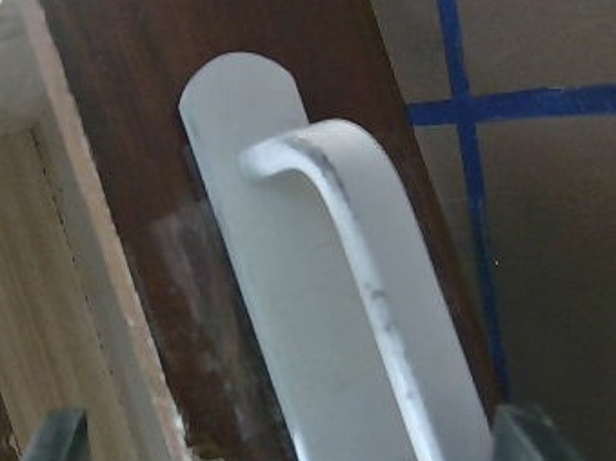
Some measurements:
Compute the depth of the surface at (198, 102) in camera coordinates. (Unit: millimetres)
about 177 millimetres
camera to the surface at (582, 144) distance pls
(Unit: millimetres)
about 302 millimetres
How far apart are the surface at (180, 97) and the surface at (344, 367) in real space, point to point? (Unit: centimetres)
about 7.0 centimetres
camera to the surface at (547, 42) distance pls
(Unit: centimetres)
about 30.0 centimetres
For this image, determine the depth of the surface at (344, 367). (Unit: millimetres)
about 173 millimetres
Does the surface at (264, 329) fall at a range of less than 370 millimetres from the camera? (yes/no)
yes
